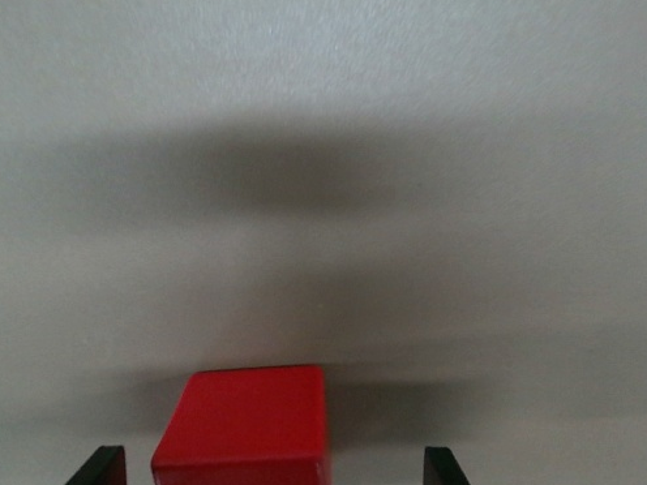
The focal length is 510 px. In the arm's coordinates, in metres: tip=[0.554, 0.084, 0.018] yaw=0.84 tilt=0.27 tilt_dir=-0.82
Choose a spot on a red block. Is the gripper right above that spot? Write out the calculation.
Red block: at (247, 471)
Where the gripper would land: (276, 458)
Offset right in the image ≈ -0.005 m
Offset up in the image ≈ 0.020 m, after correcting for the viewing angle (in raw pixels, the point is below the landing spot)
Image right, in the arm's axes = (cos(yaw), sin(yaw)) = (cos(0.84), sin(0.84)) = (0.667, 0.745)
Image up, in the arm's axes = (-sin(yaw), cos(yaw)) = (-0.745, 0.667)
Move = offset right * image right + offset up * image up = -0.005 * (0.667, 0.745) + 0.020 * (-0.745, 0.667) = (-0.018, 0.010) m
New position = tip + move = (0.554, 0.084) + (-0.018, 0.010) = (0.536, 0.094) m
Distance to move = sqrt((-0.018)^2 + 0.010^2) = 0.021 m
Lined up (within 0.02 m)? 0.021 >= 0.02, so no
